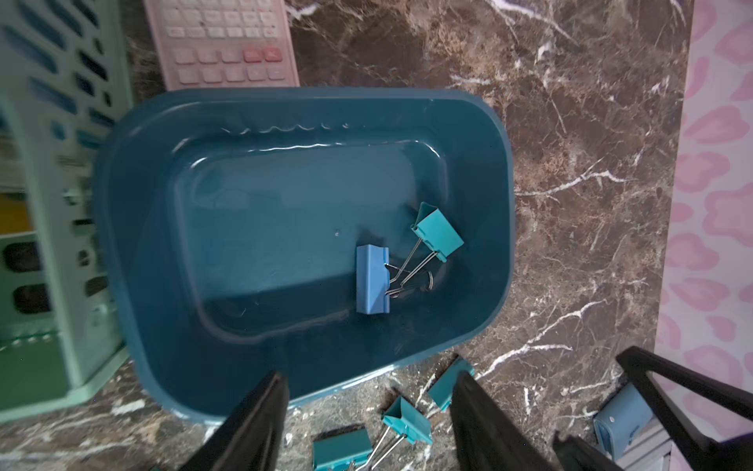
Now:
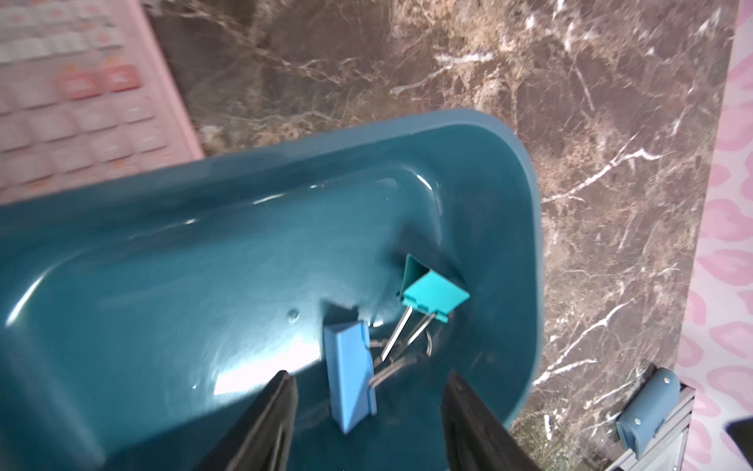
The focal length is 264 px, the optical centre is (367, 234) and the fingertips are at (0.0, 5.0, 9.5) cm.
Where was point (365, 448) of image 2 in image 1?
[379, 336]
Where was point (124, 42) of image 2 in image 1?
[278, 36]
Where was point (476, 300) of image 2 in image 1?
[469, 252]
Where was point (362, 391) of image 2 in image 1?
[381, 295]
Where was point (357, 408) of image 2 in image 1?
[376, 303]
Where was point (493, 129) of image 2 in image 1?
[481, 107]
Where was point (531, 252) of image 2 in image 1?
[506, 212]
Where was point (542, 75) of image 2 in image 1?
[525, 101]
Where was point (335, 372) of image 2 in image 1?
[363, 274]
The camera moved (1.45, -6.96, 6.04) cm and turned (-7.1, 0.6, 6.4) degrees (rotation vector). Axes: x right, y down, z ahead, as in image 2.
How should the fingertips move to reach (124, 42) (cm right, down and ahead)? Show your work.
Same point in image 1: (278, 36)
Lens distortion: small
Corrected for the turn = (278, 36) rotated by (7.1, -0.6, -6.4) degrees = (239, -8)
Shift in x = 239 - 124 = 115 px
Pixels from centre = 239 - 367 = -128 px
Depth = (focal length * move right - pixels from centre * move ahead) / shift = (264 * 1.45 - (-128) * 6.04) / 115 = (382.8 - (-773.12)) / 115 = 1155.92 / 115 = 10.1 cm
Right of the camera ≈ -9.3 cm
Down from the camera ≈ -6.9 cm
From the fingertips = (right, down, depth) - fingertips = (-9.3, -6.9, 10.1) - (0.0, 5.0, 9.5) = (-9.3, -11.9, 0.6) cm
Would closing now pinch that exact spot? no
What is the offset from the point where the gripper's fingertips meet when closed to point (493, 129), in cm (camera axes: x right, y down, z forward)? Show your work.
Same point in image 1: (481, 107)
Lens distortion: small, but non-square pixels can throw off triangulation
Depth ≈ 10.4 cm
Right of the camera ≈ 5.0 cm
Down from the camera ≈ -3.9 cm
From the fingertips = (right, down, depth) - fingertips = (5.0, -3.9, 10.4) - (0.0, 5.0, 9.5) = (5.0, -8.9, 0.9) cm
Would closing now pinch that exact spot? no
